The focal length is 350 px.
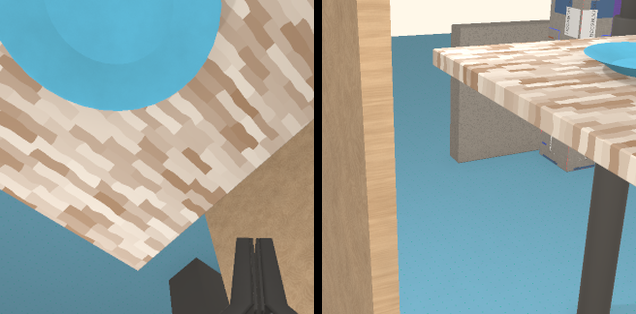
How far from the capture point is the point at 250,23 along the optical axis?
1.221ft

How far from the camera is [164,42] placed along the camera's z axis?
0.375m

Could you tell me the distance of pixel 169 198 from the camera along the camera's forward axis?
473 millimetres

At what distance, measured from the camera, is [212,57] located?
388 millimetres
